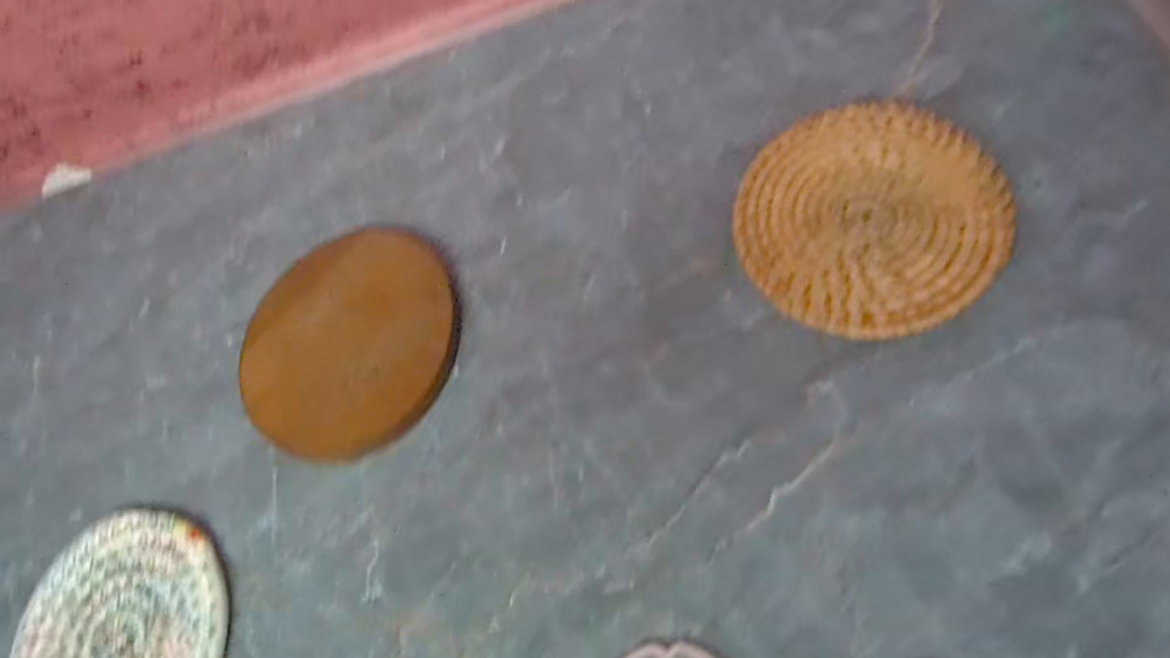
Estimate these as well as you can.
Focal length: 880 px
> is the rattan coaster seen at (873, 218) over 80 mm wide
yes
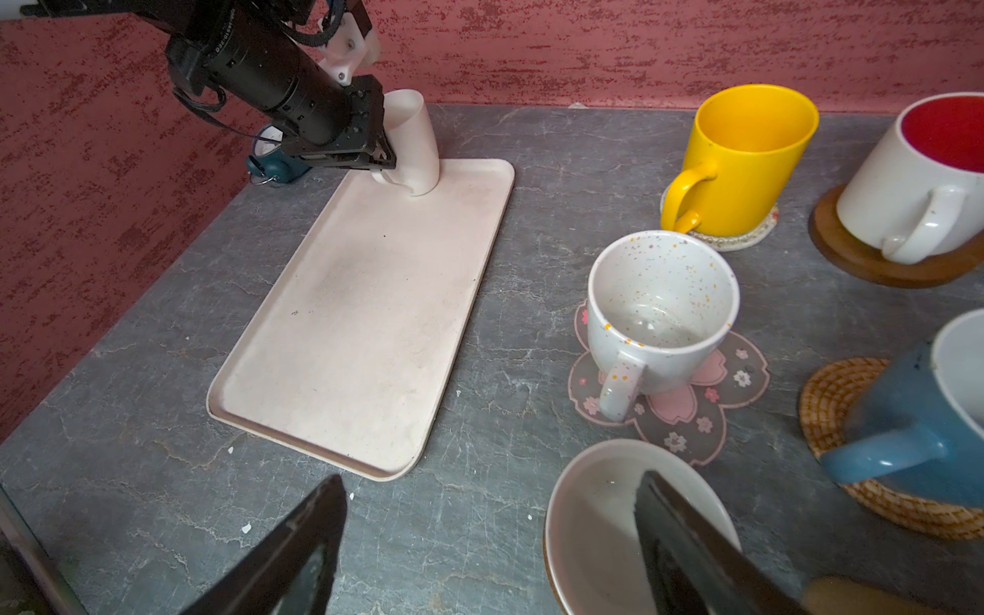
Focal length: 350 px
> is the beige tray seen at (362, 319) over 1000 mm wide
no
